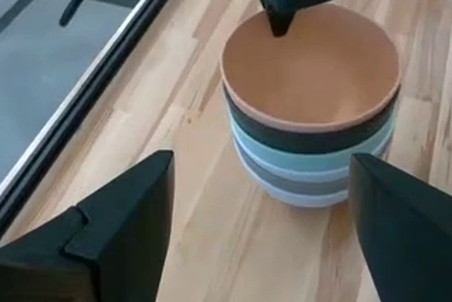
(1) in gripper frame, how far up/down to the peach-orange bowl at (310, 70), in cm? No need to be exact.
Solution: 6 cm down
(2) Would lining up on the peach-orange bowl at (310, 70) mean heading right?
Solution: yes
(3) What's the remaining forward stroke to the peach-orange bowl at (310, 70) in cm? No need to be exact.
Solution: 28 cm
